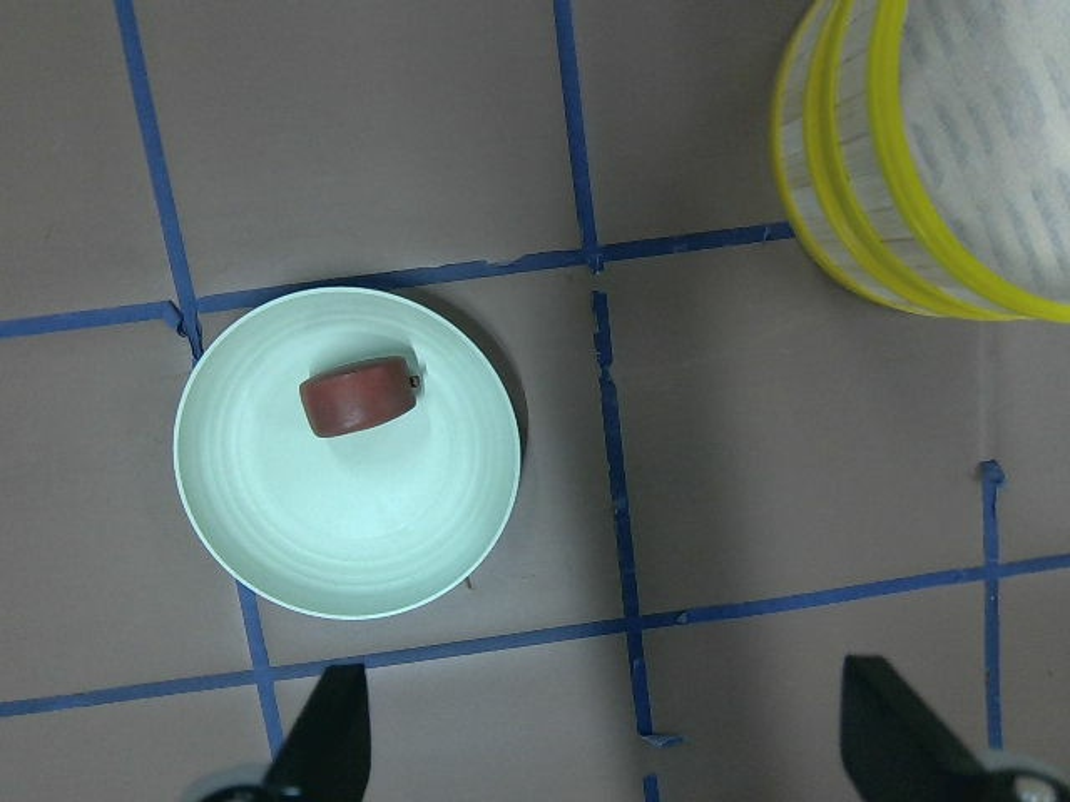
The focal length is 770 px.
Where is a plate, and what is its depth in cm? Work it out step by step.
Position in the image: (350, 545)
Edges: (174, 454), (520, 454)
Size in the image = 520 - 174 = 346 px
Actual size ≈ 20.1 cm
Distance from the camera = focal length * actual size / size in the image = 770 * 20.1 / 346 = 44.7 cm
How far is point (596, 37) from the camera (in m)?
0.443
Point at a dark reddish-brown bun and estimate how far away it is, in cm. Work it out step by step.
Position in the image: (356, 398)
Edges: (306, 412), (415, 381)
Size in the image = sqrt((415 - 306)^2 + (412 - 381)^2) = 113 px
Actual size ≈ 6.4 cm
Distance from the camera = focal length * actual size / size in the image = 770 * 6.4 / 113 = 43.6 cm
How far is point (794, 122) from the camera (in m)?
0.404
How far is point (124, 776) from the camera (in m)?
0.508
